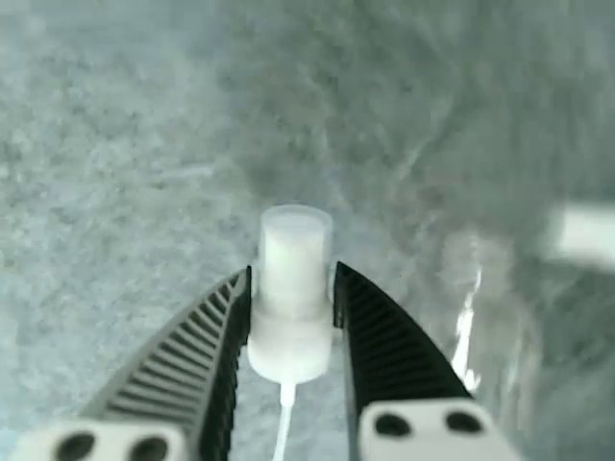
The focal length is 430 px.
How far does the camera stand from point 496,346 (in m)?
0.16

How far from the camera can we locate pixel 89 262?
6.00 inches

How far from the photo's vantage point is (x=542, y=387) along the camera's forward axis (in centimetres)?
16.8

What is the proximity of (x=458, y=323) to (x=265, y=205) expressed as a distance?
0.269 feet

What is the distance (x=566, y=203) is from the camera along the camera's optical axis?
0.461 ft

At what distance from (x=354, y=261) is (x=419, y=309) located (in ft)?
0.10

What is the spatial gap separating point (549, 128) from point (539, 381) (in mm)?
97

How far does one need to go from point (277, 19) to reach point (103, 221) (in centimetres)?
8.6

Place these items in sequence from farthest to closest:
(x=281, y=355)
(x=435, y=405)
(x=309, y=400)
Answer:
1. (x=309, y=400)
2. (x=281, y=355)
3. (x=435, y=405)

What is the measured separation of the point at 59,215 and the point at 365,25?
0.379 feet

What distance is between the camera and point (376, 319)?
10.9 centimetres

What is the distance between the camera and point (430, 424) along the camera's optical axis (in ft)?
0.24

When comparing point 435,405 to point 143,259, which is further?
point 143,259

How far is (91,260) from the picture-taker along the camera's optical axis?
0.15m

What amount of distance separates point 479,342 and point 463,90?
9.0cm

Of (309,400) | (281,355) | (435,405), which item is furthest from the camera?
(309,400)

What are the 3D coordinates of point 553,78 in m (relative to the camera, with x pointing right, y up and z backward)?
(0.072, 0.045, -0.127)

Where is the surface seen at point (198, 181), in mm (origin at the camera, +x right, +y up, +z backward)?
(-35, 17, -141)

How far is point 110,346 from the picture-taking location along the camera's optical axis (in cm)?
16.4

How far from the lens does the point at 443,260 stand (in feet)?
0.49

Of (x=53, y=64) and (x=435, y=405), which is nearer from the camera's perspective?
(x=435, y=405)

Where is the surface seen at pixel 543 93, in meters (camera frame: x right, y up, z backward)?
(0.070, 0.041, -0.129)
